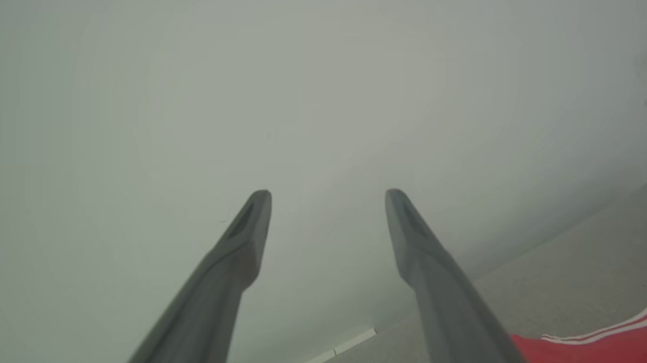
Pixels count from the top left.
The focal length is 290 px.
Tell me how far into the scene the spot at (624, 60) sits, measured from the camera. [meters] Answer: 0.464 m
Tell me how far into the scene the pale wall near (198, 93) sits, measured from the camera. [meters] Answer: 0.368 m
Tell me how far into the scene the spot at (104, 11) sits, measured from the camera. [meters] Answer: 0.322 m
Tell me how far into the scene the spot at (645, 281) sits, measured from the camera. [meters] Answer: 0.275 m
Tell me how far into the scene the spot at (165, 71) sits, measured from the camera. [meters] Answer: 0.354 m
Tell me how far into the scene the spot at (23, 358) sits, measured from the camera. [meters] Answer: 0.447 m
